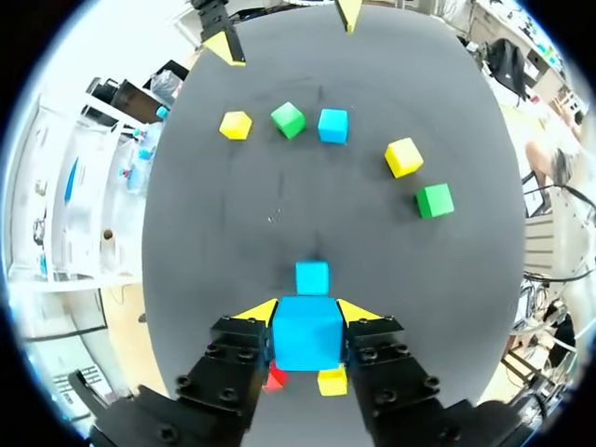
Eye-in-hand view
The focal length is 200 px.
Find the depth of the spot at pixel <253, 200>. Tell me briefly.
Approximately 241 millimetres.
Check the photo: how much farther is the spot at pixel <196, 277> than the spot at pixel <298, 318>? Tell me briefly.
Looks like 174 millimetres.
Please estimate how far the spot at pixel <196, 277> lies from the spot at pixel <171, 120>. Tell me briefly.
I get 338 millimetres.
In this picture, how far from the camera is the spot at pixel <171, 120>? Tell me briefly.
It's 303 millimetres away.
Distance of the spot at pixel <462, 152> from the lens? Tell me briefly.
I'd say 190 millimetres.
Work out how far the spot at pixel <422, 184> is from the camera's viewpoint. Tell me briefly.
The depth is 201 millimetres.
